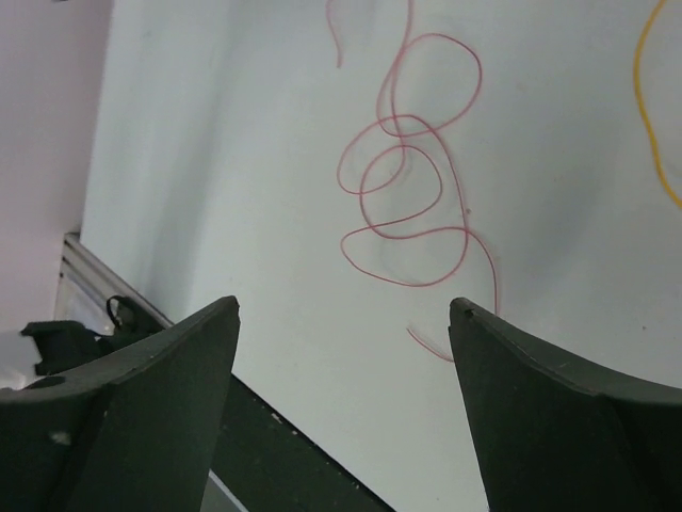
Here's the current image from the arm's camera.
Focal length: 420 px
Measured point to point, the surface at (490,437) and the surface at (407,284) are 0.219 m apart.
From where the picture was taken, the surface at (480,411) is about 0.117 m away.
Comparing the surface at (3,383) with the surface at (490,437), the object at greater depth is the surface at (3,383).
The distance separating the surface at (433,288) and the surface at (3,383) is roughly 0.379 m.
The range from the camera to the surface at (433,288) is 0.314 m.
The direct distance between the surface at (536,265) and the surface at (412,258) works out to 0.089 m.
